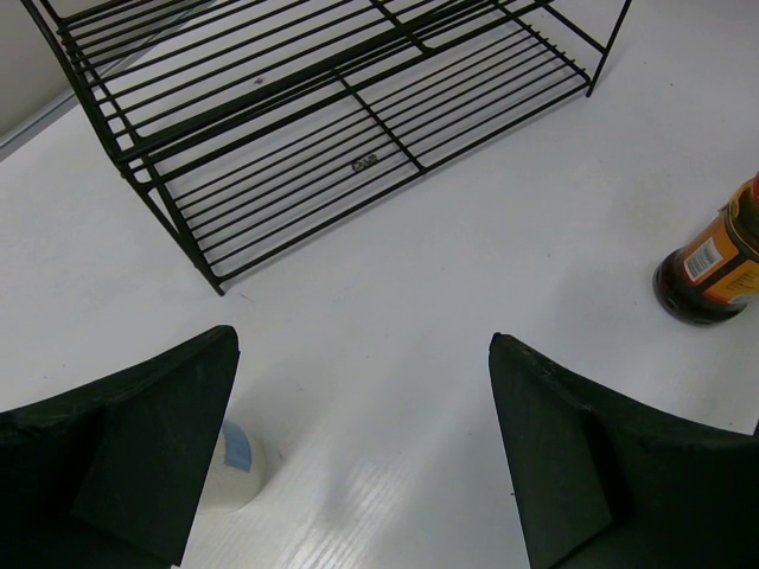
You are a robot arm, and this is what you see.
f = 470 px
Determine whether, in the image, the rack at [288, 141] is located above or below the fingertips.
Above.
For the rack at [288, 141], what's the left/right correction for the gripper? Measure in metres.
0.088 metres left.
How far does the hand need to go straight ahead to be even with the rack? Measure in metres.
0.330 metres.
